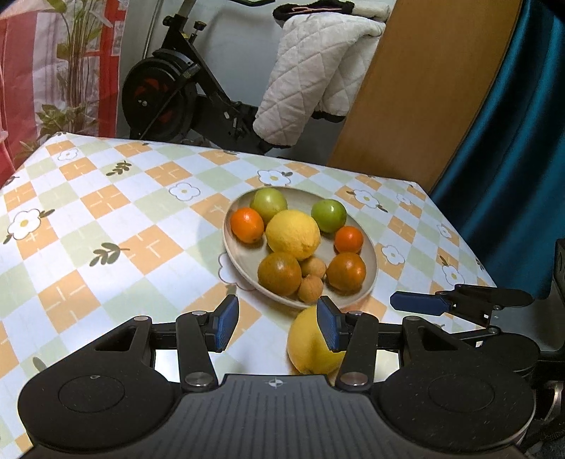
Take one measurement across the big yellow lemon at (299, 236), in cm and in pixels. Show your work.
Physical size: about 5.9 cm
Opposite edges: (267, 224), (319, 244)
Size in the image = sqrt((319 - 267)^2 + (244 - 224)^2) = 56 px
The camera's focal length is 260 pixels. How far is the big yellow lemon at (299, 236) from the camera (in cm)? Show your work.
Distance = focal length * physical size / size in the image = 260 * 5.9 / 56 = 27.4 cm
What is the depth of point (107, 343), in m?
0.072
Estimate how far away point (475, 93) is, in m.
0.455
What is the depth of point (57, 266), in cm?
21.2
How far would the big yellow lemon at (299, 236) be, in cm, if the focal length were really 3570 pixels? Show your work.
Distance = focal length * physical size / size in the image = 3570 * 5.9 / 56 = 376.1 cm
